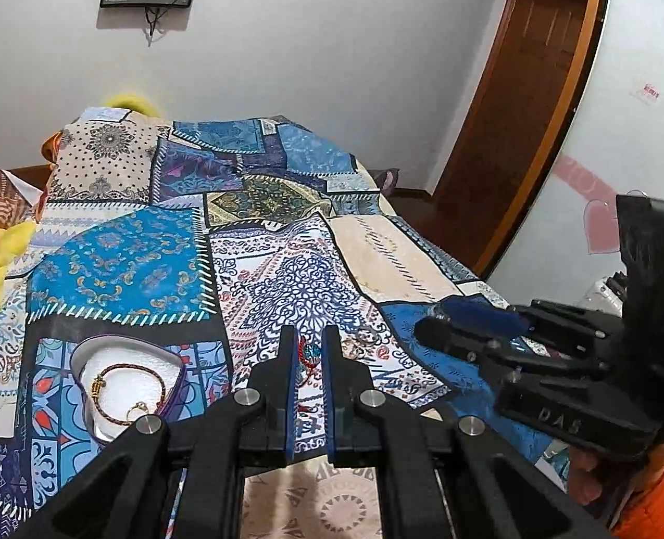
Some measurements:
Is the gap between the camera and the spot at (185,388) smaller than 12 centimeters? Write 1 for yes and 0 for no. 0
What is the Euclidean distance between the spot at (308,317) and the spot at (298,191) (centimeters)? 38.3 centimeters
Depth of the spot at (298,191) from the viewer (centimeters)? 61.8 centimeters
camera distance: the spot at (463,432) less than the spot at (172,46)? Write 1 for yes and 0 for no. 1
Find the distance between the spot at (315,111) and the camera. Use centimeters. 158.0 centimeters
